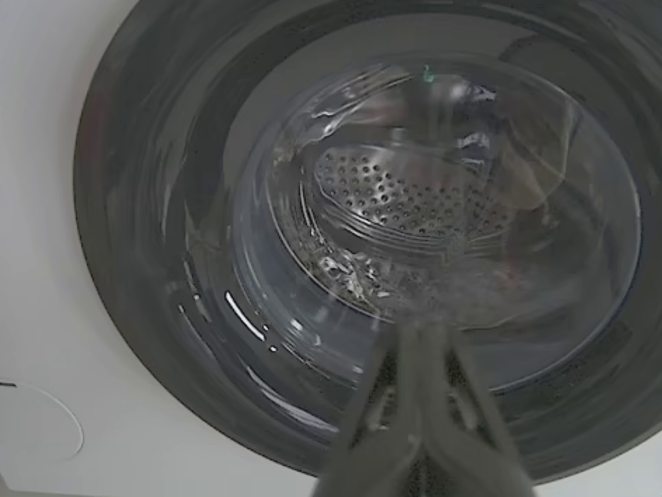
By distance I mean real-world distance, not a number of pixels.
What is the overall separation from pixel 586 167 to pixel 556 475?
26.6cm

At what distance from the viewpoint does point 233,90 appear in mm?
470

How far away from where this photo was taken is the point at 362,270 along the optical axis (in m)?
0.573

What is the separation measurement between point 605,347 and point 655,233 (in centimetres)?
10.9

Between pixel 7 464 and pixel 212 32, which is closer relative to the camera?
pixel 212 32

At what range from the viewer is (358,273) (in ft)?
1.885

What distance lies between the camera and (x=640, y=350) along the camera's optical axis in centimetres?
51.3

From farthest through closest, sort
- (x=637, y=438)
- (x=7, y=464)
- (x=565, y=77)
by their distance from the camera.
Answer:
(x=7, y=464) > (x=637, y=438) > (x=565, y=77)

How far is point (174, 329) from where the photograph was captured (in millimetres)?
568

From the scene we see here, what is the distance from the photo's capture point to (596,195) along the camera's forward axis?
0.484 m

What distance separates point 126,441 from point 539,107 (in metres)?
0.495

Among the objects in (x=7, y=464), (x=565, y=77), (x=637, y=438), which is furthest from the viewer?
(x=7, y=464)

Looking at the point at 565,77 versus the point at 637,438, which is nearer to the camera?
the point at 565,77

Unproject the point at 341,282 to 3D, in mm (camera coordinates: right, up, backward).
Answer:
(10, -28, -580)

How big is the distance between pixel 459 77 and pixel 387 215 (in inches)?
5.03

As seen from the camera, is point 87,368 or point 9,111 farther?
point 87,368

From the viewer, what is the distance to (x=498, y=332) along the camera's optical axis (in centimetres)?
56.6

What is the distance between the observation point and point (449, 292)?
56.4 cm

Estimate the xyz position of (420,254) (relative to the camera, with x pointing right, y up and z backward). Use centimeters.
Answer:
(7.3, -0.5, -55.8)

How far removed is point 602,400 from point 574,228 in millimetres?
148

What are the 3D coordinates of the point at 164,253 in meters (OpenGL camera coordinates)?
(-0.122, -0.003, -0.536)

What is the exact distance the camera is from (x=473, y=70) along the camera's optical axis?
45.8 cm

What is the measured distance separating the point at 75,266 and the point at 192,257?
0.105m
